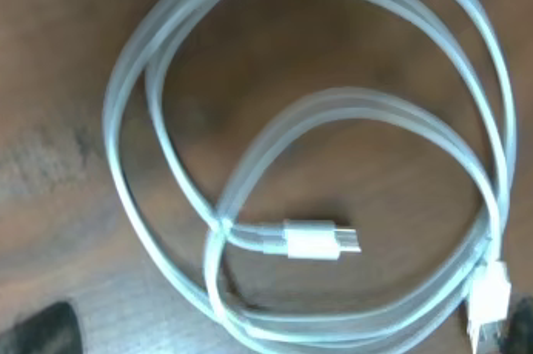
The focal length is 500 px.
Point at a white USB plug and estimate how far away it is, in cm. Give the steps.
Pixel: (489, 300)
Edges: (489, 263), (489, 351)
Span in the image = 351 − 263 = 88 px
Actual span ≈ 3.2 cm
Distance from the camera = focal length × actual span ÷ span in the image = 500 × 3.2 ÷ 88 = 18.2 cm
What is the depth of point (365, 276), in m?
0.171
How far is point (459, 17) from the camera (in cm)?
16.9
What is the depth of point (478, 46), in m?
0.170
